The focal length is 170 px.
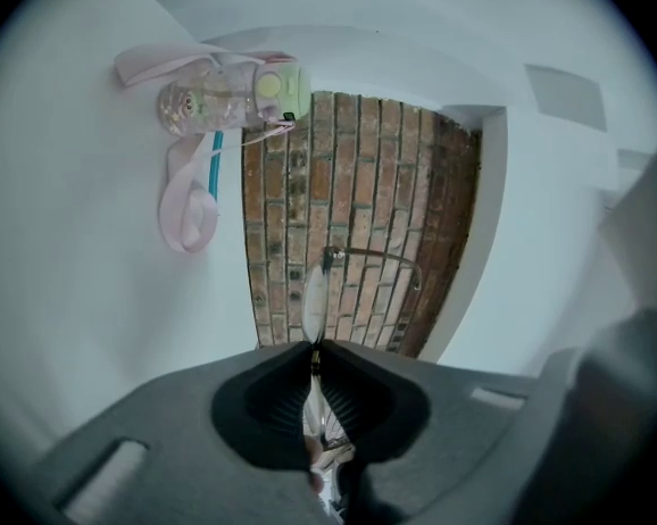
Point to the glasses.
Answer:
[315,296]

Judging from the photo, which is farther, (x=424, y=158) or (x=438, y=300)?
(x=438, y=300)

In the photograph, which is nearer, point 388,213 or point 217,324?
point 217,324

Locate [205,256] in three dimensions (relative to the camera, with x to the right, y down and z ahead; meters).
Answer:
(-0.230, -0.011, 0.276)

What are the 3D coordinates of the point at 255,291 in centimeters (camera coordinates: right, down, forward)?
(-23.8, 9.6, 52.6)

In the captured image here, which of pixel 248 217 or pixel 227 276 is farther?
pixel 248 217

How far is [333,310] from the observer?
1.907ft

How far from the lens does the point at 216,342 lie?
318 millimetres

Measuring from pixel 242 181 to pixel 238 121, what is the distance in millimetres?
278

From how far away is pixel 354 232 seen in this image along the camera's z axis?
1.576ft

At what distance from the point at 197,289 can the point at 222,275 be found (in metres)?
0.09

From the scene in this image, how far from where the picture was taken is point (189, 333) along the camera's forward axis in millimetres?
230

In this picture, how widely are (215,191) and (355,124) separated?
375 millimetres

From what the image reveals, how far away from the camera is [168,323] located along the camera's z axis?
184 millimetres

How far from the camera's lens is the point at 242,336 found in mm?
465

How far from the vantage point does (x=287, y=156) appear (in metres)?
0.39

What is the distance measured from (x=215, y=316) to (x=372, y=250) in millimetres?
447

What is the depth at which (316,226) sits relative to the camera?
464 mm
